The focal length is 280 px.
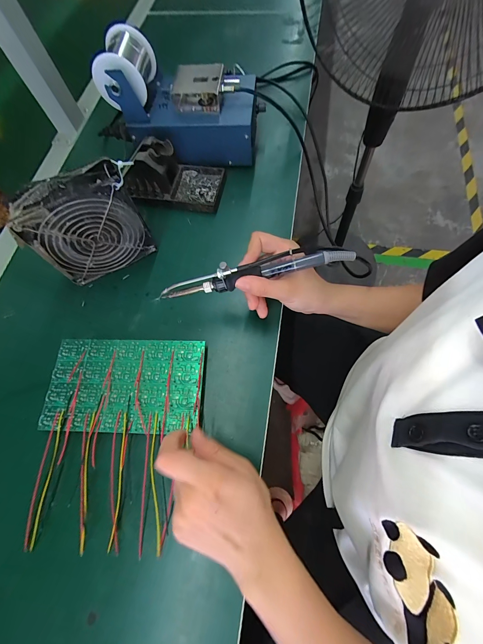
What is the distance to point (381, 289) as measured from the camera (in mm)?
353

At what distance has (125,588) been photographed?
0.26 meters

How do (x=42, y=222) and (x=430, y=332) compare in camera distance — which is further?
(x=42, y=222)

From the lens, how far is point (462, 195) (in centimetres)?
134.6

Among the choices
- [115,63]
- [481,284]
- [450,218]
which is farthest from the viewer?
[450,218]

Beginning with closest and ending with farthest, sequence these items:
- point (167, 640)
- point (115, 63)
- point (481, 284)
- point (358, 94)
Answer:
point (481, 284) → point (167, 640) → point (115, 63) → point (358, 94)

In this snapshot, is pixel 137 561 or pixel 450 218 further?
pixel 450 218

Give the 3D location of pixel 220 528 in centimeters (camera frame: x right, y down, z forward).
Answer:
(-1.6, 15.8, 21.6)

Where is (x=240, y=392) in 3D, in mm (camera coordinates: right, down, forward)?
(-1, 79, 313)

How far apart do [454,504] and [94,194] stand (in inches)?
15.27

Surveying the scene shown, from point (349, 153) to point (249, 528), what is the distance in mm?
1679

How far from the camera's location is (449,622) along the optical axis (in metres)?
0.15

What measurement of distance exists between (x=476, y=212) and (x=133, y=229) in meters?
1.64

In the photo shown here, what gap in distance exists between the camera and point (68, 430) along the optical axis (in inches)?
11.83

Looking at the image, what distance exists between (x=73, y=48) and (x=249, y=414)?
120.5 centimetres

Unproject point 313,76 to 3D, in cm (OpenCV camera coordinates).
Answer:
(13.8, -47.0, 53.9)

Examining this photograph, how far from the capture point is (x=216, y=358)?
33.2 centimetres

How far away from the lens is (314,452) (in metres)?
0.56

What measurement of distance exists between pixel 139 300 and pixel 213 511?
0.26m

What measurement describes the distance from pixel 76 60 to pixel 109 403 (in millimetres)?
1138

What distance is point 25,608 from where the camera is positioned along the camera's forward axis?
25.6 centimetres

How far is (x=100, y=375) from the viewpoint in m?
0.32

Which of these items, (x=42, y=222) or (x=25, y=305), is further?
(x=25, y=305)
